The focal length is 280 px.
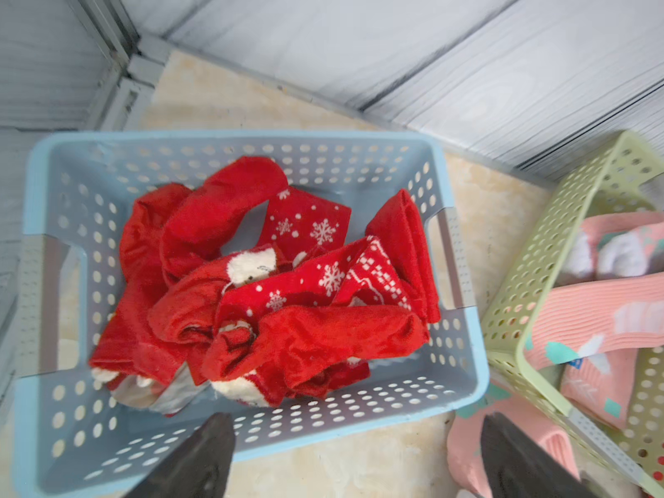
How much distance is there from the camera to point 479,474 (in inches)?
8.50

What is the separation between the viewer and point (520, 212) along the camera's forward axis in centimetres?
33.9

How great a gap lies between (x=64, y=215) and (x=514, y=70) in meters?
0.393

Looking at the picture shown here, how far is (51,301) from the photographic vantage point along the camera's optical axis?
18.1cm

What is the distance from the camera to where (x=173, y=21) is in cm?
31.9

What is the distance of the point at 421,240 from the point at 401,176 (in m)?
0.087

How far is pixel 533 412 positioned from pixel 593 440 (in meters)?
0.043

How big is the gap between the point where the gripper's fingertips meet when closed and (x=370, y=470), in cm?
20.9

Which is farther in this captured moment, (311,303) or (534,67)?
(534,67)

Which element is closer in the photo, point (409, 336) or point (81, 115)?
point (409, 336)

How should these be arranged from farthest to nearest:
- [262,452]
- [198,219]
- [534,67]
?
[534,67] → [198,219] → [262,452]

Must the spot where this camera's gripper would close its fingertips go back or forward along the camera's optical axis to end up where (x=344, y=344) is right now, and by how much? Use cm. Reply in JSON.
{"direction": "forward", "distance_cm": 10.8}

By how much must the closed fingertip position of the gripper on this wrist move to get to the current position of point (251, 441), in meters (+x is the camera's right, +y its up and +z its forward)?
(-0.057, -0.061, 0.085)

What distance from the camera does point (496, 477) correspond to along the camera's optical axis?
76 mm

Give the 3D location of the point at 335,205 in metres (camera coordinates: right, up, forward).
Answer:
(0.004, 0.040, 0.279)

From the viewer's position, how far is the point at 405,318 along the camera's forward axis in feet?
0.600

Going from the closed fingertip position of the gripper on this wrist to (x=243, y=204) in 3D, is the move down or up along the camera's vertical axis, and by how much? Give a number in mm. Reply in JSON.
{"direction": "up", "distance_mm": 88}

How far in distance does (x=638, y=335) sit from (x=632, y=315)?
30 millimetres

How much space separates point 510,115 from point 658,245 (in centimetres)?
19.6

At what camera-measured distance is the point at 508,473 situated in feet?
0.232

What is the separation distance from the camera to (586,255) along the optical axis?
0.283m

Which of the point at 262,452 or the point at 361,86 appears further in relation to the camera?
the point at 361,86

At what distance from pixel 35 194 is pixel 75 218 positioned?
25 millimetres

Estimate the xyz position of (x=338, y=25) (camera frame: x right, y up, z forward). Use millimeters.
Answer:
(8, 199, 277)

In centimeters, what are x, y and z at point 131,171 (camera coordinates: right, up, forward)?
(-16.0, 5.8, 23.7)

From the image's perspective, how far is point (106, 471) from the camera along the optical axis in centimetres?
17.0

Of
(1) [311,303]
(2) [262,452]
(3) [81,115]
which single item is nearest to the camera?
(2) [262,452]
